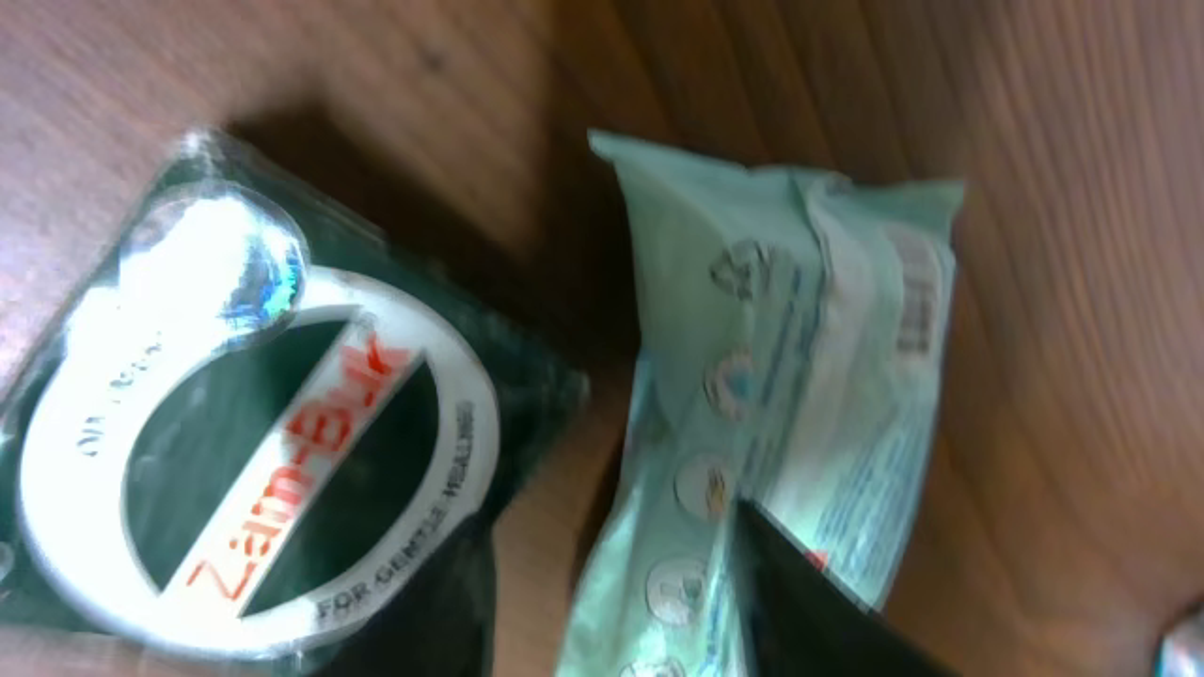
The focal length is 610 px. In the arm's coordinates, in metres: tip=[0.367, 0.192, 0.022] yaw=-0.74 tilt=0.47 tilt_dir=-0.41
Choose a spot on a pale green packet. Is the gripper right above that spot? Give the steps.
Pale green packet: at (800, 358)
Where the gripper would land: (529, 471)
Offset right in the picture ≈ 0.032 m
Offset up in the picture ≈ 0.030 m
Picture right, in the arm's axes = (cos(yaw), sin(yaw)) = (cos(-0.74), sin(-0.74)) = (0.738, -0.674)
Picture up, in the arm's axes = (-sin(yaw), cos(yaw)) = (0.674, 0.738)
Move = offset right × picture right + offset up × picture up = 0.032 × (0.738, -0.674) + 0.030 × (0.674, 0.738) = (0.044, 0.001) m
Goal = tip + move = (0.367, 0.192) + (0.044, 0.001) = (0.411, 0.193) m
Distance to move = √(0.044² + 0.001²) = 0.044 m
Lined up (within 0.02 m)? 0.044 ≥ 0.02, so no
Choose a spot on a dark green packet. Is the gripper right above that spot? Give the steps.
Dark green packet: at (264, 469)
Where the gripper would land: (529, 471)
Offset right in the picture ≈ -0.043 m
Offset up in the picture ≈ 0.022 m
Picture right, in the arm's axes = (cos(yaw), sin(yaw)) = (cos(-0.74), sin(-0.74)) = (0.738, -0.674)
Picture up, in the arm's axes = (-sin(yaw), cos(yaw)) = (0.674, 0.738)
Move = offset right × picture right + offset up × picture up = -0.043 × (0.738, -0.674) + 0.022 × (0.674, 0.738) = (-0.017, 0.045) m
Goal = tip + move = (0.367, 0.192) + (-0.017, 0.045) = (0.350, 0.237) m
Distance to move = √((-0.017)² + 0.045²) = 0.048 m
Lined up (within 0.02 m)? 0.048 ≥ 0.02, so no
